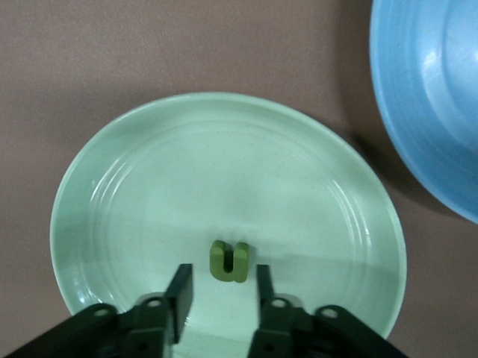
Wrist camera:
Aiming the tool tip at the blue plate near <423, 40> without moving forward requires 9.6 cm right and 13.1 cm up.
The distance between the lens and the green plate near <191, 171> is 16.8 cm.
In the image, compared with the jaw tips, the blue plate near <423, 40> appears higher.
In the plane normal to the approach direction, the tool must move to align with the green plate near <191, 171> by 1.9 cm left and 6.8 cm up.
